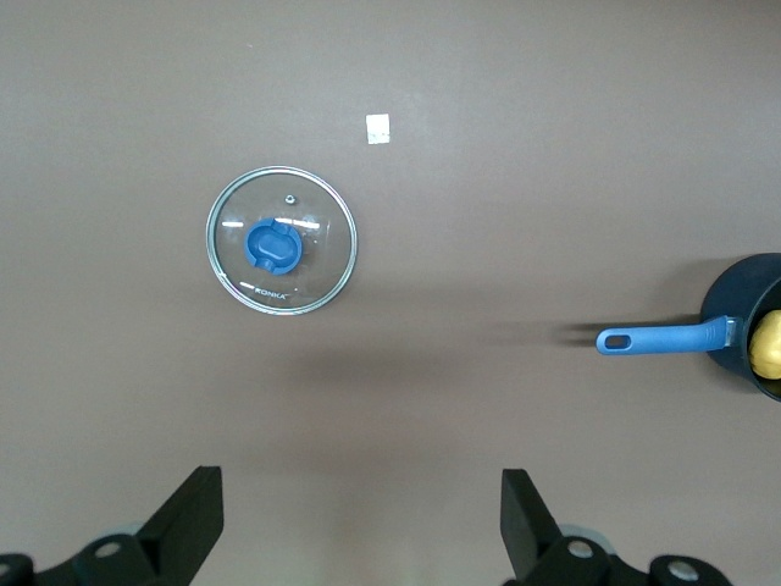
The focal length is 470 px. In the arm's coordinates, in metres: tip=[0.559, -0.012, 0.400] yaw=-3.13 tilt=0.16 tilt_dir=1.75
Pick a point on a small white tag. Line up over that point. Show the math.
Small white tag: at (378, 122)
Spot straight below the gripper: (375, 266)
Error right in the image ≈ 0.009 m
Error up in the image ≈ 0.160 m
Image right, in the arm's axes = (cos(yaw), sin(yaw)) = (cos(-3.13), sin(-3.13)) = (-1.000, -0.012)
Image up, in the arm's axes = (-sin(yaw), cos(yaw)) = (0.012, -1.000)
Move = error right * image right + error up * image up = 0.009 * (-1.000, -0.012) + 0.160 * (0.012, -1.000) = (-0.007, -0.160) m
New position = tip + move = (0.559, -0.012) + (-0.007, -0.160) = (0.552, -0.172) m
Length of the move = sqrt((-0.007)^2 + (-0.160)^2) = 0.160 m
Lined up before moving (within 0.02 m)? 0.160 >= 0.02, so no
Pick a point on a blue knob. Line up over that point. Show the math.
Blue knob: at (272, 243)
Spot straight below the gripper: (375, 266)
Error right in the image ≈ -0.107 m
Error up in the image ≈ 0.036 m
Image right, in the arm's axes = (cos(yaw), sin(yaw)) = (cos(-3.13), sin(-3.13)) = (-1.000, -0.012)
Image up, in the arm's axes = (-sin(yaw), cos(yaw)) = (0.012, -1.000)
Move = error right * image right + error up * image up = -0.107 * (-1.000, -0.012) + 0.036 * (0.012, -1.000) = (0.107, -0.035) m
New position = tip + move = (0.559, -0.012) + (0.107, -0.035) = (0.666, -0.047) m
Length of the move = sqrt(0.107^2 + (-0.035)^2) = 0.113 m
Lined up before moving (within 0.02 m)? 0.113 >= 0.02, so no
